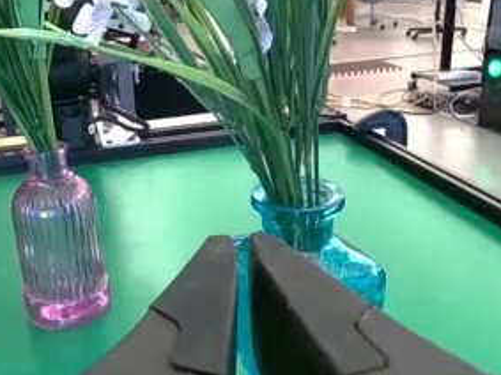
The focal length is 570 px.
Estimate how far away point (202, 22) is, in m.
0.24
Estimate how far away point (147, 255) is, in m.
0.52
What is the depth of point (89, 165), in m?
0.76
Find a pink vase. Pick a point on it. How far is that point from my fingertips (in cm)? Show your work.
Where the fingertips would meet: pixel (234, 269), depth ≈ 10.9 cm
Pink vase: pixel (59, 243), depth ≈ 37.5 cm
Forward = object depth − fingertip depth = 37.5 − 10.9 = 26.6 cm
Right of the fingertips ≈ -8.9 cm
Down from the fingertips ≈ 2.8 cm
Straight-line distance = √(forward² + right² + down²) = √(26.6² + (-8.9)² + 2.8²) = 28.2 cm
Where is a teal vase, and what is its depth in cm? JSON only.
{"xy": [321, 236], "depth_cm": 27.1}
